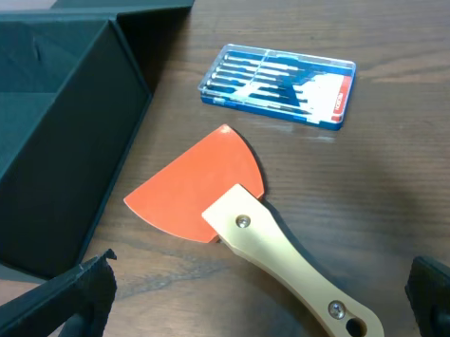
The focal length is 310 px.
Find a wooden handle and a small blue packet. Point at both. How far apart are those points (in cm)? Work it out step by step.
Wooden handle: at (241, 214), depth ≈ 20.4 cm
Small blue packet: at (280, 84), depth ≈ 27.5 cm
Difference across the image ≈ 10.9 cm
Depth difference = 27.5 - 20.4 = 7.1 cm
Straight-line distance = √(difference across the image² + depth difference²) = √(10.9² + 7.1²) = 13.0 cm
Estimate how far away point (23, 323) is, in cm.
6.0
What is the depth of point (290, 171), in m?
0.237
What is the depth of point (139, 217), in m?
0.225
